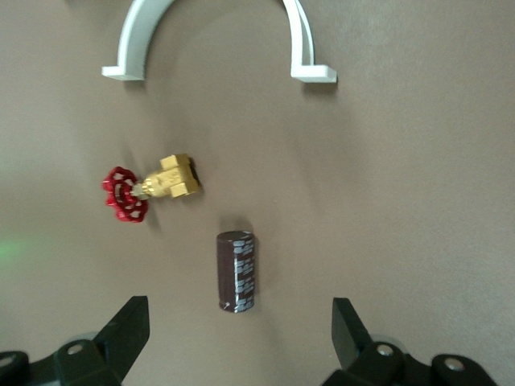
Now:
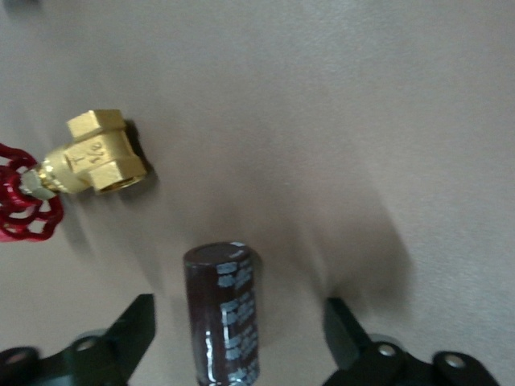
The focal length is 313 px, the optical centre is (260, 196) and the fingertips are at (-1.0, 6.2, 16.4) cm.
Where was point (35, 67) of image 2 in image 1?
[138, 123]
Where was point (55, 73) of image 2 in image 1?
[150, 127]
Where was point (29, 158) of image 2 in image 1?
[132, 175]
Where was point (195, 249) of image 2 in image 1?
[223, 233]
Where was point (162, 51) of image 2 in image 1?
[211, 121]
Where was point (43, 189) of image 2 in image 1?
[144, 194]
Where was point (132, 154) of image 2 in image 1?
[192, 178]
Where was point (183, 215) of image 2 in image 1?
[217, 213]
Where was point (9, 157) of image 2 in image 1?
[122, 174]
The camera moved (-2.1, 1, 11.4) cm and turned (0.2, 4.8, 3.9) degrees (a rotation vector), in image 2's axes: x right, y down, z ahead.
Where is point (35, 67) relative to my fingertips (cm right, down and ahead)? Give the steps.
In image 1: (138, 123)
Lens distortion: small
With the camera's turn undone = (138, 123) rotated by (-0.2, -4.8, -3.9) degrees = (102, 131)
Disparity in x = 102 - 35 = 67 px
Pixels from centre = 102 - 260 = -158 px
Depth = (focal length * move right - pixels from centre * move ahead) / disparity = (313 * (-2.1) - (-158) * 11.4) / 67 = (-657.3 - (-1801.2)) / 67 = 1143.9 / 67 = 17.1 cm
Right of the camera: about -12.5 cm
Down from the camera: about -7.1 cm
From the fingertips = (right, down, depth) - fingertips = (-12.5, -7.1, 17.1) - (-1.0, 6.2, 16.4) = (-11.5, -13.3, 0.7) cm
Would closing now pinch that exact spot? no
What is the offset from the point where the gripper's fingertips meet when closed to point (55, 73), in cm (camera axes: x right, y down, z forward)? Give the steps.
In image 1: (150, 127)
Lens distortion: small
With the camera's turn undone = (150, 127) rotated by (-0.2, -4.8, -3.9) degrees = (115, 135)
Disparity in y = 135 - 73 = 62 px
Pixels from centre = 135 - 196 = -61 px
Depth = (focal length * move down - pixels from centre * move ahead) / disparity = (313 * 1 - (-61) * 11.4) / 62 = (313 - (-695.4)) / 62 = 1008.4 / 62 = 16.3 cm
Right of the camera: about -10.8 cm
Down from the camera: about -6.5 cm
From the fingertips = (right, down, depth) - fingertips = (-10.8, -6.5, 16.3) - (-1.0, 6.2, 16.4) = (-9.8, -12.7, -0.1) cm
Would closing now pinch that exact spot? no
